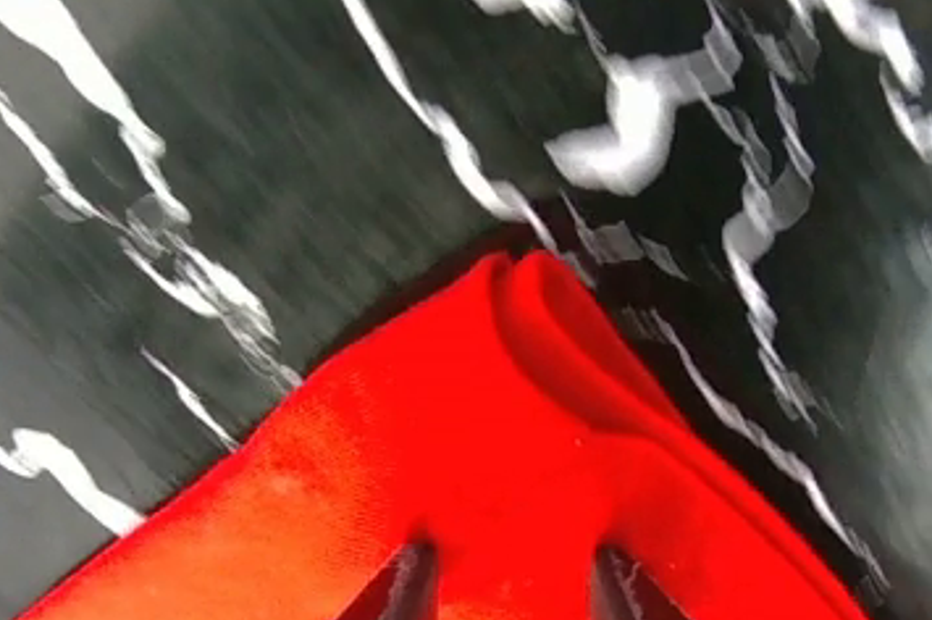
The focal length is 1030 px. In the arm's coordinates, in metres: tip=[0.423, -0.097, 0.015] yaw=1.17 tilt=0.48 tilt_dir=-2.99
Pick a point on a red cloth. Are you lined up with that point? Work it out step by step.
Red cloth: pixel (492, 426)
Going straight down, the gripper lands at: (514, 565)
Gap right in the picture ~ -0.002 m
Gap up in the picture ~ 0.023 m
Picture right, in the arm's axes = (cos(yaw), sin(yaw)) = (cos(1.17), sin(1.17)) = (0.390, 0.921)
Picture up, in the arm's axes = (-sin(yaw), cos(yaw)) = (-0.921, 0.390)
Move = gap right * picture right + gap up * picture up = -0.002 * (0.390, 0.921) + 0.023 * (-0.921, 0.390) = (-0.022, 0.007) m
Goal = tip + move = (0.423, -0.097) + (-0.022, 0.007) = (0.401, -0.090) m
Distance to move = sqrt((-0.022)**2 + 0.007**2) = 0.023 m
Lined up (within 0.02 m)? 0.023 >= 0.02, so no
